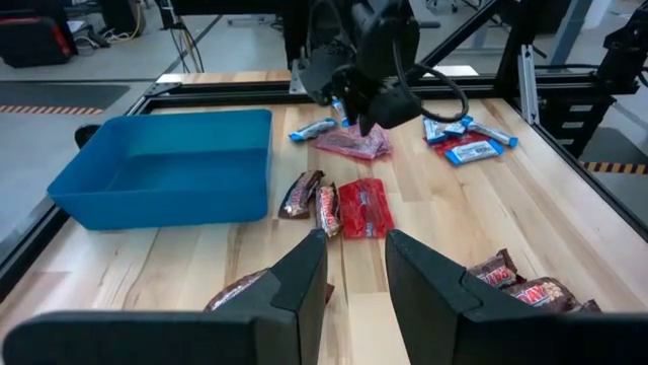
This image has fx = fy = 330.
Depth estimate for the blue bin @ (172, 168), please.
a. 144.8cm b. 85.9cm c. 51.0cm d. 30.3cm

c

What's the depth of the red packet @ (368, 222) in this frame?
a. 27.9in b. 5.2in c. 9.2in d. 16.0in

d

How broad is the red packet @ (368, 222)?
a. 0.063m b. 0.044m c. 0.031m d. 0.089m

a

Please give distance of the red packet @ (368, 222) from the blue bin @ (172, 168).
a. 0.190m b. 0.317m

b

